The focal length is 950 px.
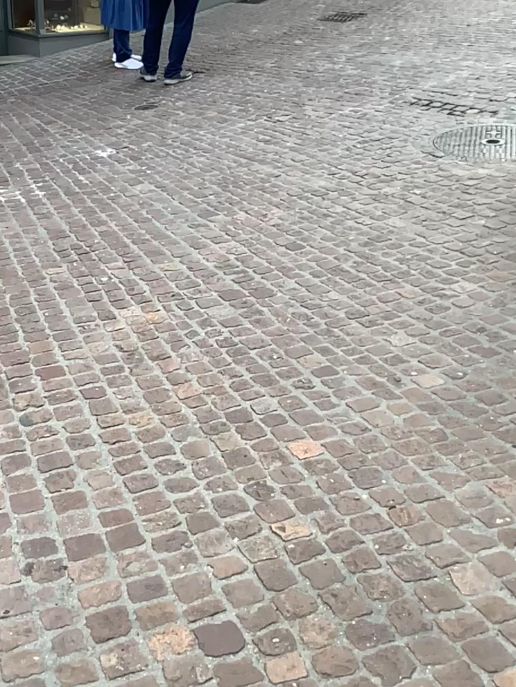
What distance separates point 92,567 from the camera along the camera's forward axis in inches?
91.9

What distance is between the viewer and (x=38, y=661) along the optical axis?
6.69 feet

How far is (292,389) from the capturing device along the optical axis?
10.4ft

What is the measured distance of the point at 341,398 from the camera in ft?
10.2

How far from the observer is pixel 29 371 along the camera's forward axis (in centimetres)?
335

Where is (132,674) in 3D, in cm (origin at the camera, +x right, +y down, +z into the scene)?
(-27, 71, 200)

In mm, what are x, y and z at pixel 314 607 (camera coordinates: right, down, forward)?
(130, 609, 2180)

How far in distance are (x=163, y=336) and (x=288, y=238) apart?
1.16 meters

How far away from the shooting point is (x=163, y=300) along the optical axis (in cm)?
391

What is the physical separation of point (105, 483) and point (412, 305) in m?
1.64

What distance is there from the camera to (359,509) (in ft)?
8.32

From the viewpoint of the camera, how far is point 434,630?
211 centimetres

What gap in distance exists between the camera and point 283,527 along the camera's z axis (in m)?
2.47

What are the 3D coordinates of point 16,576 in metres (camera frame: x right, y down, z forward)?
(-0.60, 0.58, 2.31)
